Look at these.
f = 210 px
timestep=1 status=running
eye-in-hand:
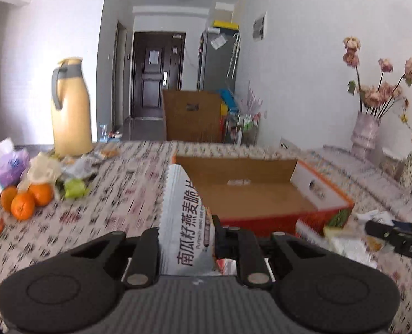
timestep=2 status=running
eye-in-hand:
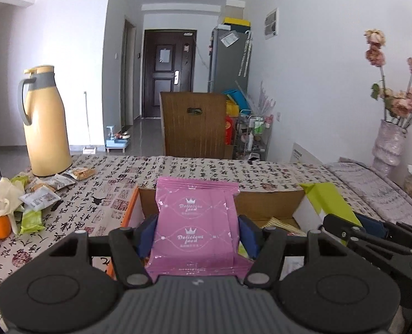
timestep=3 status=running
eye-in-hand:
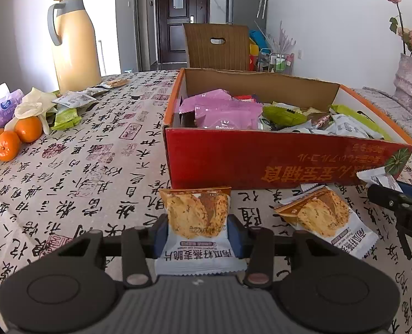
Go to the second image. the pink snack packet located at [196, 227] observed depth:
0.4 feet.
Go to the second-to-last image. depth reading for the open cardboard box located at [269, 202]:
1.2 feet.
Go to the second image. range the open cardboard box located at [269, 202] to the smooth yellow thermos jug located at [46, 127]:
1.9 feet.
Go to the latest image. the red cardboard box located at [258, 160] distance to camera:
0.6 feet.
